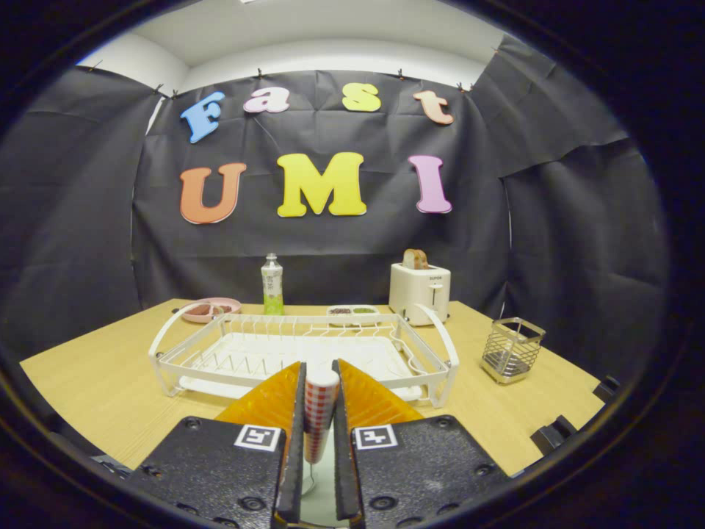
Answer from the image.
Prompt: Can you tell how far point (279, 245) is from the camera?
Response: 87 centimetres

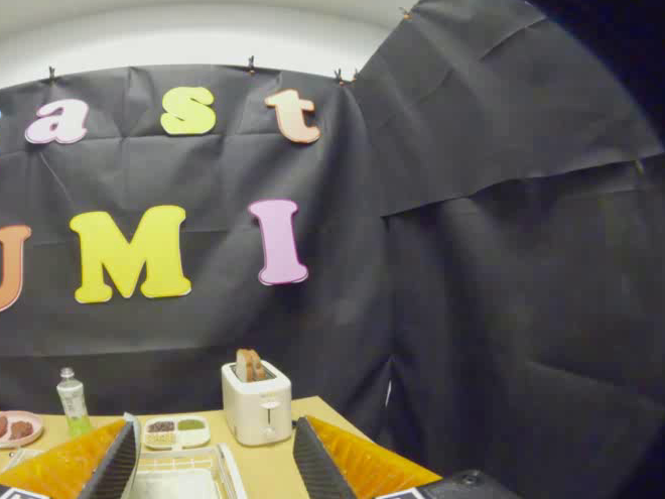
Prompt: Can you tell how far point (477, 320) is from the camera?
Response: 81 centimetres

